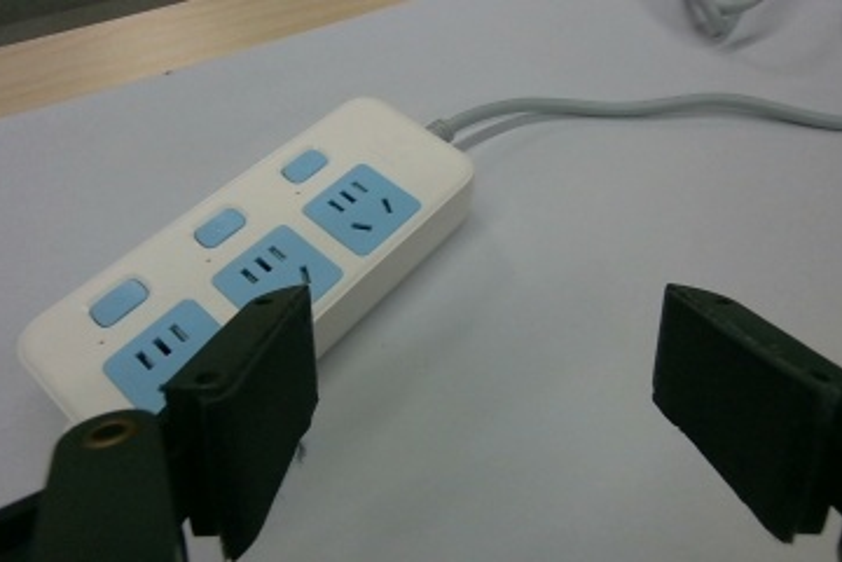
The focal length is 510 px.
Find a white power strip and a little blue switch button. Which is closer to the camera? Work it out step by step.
White power strip: pixel (335, 216), depth ≈ 19.4 cm
Little blue switch button: pixel (127, 296), depth ≈ 17.3 cm
Comparison: 17.3 < 19.4
Answer: little blue switch button
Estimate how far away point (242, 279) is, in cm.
17.8
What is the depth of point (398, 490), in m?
0.17
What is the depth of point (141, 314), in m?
0.17
